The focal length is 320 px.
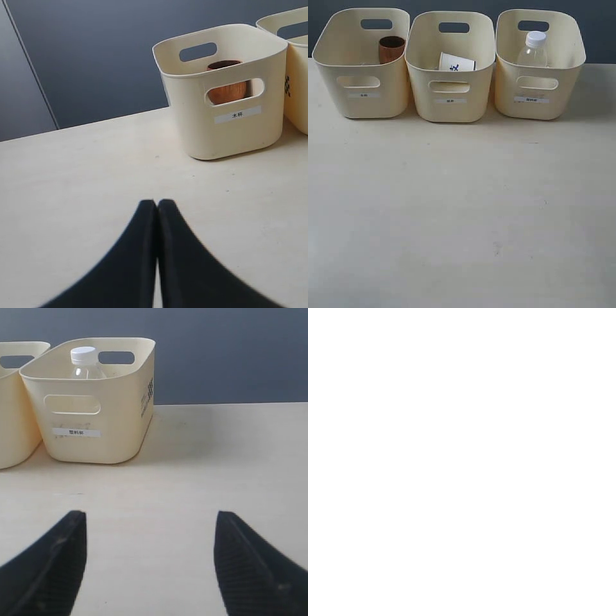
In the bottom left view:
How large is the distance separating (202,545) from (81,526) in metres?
0.26

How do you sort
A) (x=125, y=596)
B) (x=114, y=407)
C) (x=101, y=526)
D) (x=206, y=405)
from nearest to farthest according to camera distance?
(x=125, y=596) < (x=101, y=526) < (x=114, y=407) < (x=206, y=405)

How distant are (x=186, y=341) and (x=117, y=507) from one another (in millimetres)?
651

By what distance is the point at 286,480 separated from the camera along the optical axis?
1.435 ft

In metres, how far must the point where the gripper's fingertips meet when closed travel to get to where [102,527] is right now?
0.27

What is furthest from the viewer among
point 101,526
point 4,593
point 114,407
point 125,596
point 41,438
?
point 41,438

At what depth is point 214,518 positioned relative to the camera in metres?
0.38

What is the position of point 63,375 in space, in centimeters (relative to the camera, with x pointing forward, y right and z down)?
(57.7, -16.6, -16.0)

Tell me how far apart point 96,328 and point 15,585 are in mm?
940

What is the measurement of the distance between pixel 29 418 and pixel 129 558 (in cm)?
28.4

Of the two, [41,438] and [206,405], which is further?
[206,405]

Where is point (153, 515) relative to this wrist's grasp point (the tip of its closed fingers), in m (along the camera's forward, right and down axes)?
(0.272, -0.001, 0.039)

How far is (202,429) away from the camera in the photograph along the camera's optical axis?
57.7cm

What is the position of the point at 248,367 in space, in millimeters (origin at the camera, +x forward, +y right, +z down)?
(922, 278, -278)

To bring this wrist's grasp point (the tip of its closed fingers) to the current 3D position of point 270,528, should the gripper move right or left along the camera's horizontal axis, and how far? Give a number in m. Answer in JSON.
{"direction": "right", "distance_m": 0.134}

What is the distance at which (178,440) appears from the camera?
0.55 m

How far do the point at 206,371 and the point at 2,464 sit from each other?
65.8 centimetres

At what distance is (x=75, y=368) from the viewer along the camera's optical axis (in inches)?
19.19

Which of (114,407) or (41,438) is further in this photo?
(41,438)

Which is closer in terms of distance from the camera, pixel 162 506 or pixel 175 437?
pixel 162 506

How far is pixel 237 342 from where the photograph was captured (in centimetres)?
88.6

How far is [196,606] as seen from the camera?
0.29m

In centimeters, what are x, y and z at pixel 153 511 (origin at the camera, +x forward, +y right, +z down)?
(40.0, -0.1, 6.2)

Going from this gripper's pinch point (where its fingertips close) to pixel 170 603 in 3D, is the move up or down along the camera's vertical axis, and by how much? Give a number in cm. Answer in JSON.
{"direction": "down", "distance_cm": 10.1}

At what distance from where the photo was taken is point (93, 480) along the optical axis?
46.0cm

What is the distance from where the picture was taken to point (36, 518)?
1.312 ft

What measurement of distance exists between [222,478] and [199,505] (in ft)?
0.23
